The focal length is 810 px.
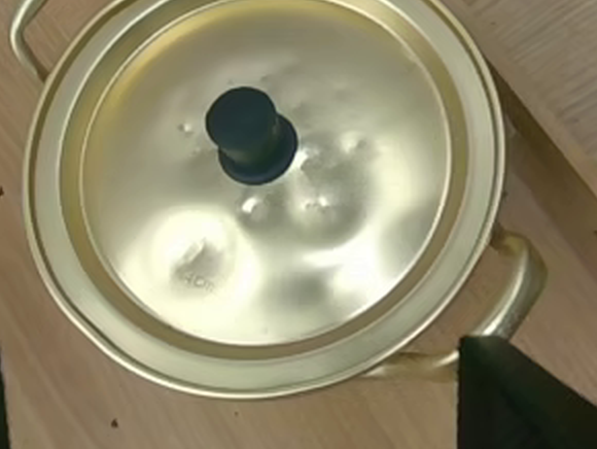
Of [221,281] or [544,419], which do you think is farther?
[221,281]

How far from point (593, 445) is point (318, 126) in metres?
0.208

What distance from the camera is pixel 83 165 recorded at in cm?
29.5

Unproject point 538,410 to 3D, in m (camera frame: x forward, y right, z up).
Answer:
(0.087, 0.026, -0.020)

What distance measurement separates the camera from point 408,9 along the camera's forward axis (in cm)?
28.9

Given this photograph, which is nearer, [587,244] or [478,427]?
[478,427]

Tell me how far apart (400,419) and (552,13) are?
188mm

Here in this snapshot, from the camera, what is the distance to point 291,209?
0.892ft

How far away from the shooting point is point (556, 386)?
0.095 m

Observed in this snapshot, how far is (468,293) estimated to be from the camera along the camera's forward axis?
0.331 meters

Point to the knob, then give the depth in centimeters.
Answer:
[252,132], 25.5 centimeters

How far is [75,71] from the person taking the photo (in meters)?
0.301

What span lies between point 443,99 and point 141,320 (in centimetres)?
12.8

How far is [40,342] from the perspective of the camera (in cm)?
35.3

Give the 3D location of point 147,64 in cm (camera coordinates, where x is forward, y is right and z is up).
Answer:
(30.2, -5.7, 6.1)

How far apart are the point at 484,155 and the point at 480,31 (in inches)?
3.60

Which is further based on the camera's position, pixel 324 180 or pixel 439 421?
pixel 439 421

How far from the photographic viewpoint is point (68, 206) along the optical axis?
287mm
